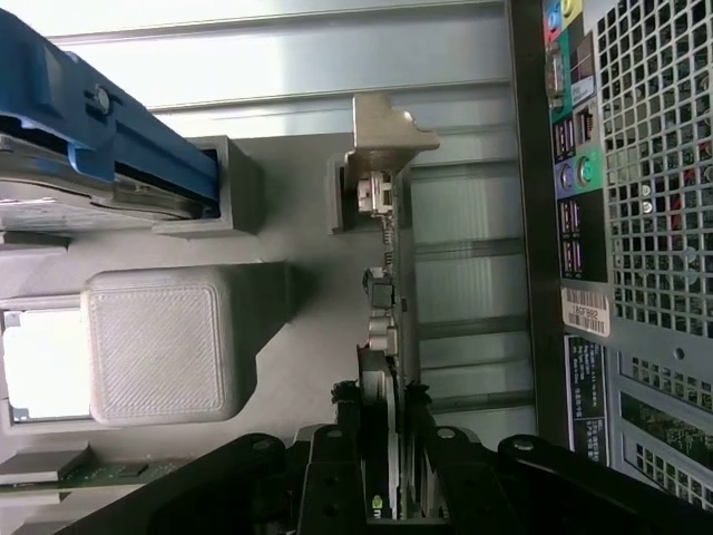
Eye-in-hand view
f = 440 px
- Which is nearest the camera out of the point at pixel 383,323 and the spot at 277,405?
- the point at pixel 383,323
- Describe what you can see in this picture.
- A black gripper holds a thin circuit board edge-on above a grey fixture, with a blue plastic piece at the upper left and a computer case with ports and perforated metal on the right.
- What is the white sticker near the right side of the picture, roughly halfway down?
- A barcode label
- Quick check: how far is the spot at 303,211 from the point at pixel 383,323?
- 0.087m
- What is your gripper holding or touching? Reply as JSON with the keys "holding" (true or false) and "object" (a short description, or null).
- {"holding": true, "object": "a thin circuit board with a metal bracket, seen edge-on"}
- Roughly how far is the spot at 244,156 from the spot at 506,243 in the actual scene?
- 0.133m
